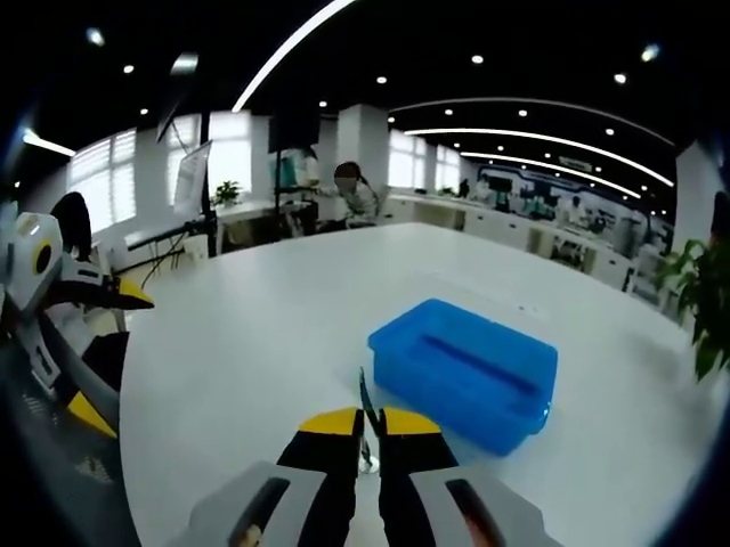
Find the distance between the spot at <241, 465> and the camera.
134 millimeters
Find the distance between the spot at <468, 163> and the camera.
5301 millimeters
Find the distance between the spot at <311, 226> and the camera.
2505 millimeters
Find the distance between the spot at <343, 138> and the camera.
3848 millimeters
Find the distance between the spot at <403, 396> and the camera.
208 millimeters
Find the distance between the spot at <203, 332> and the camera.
286 millimeters
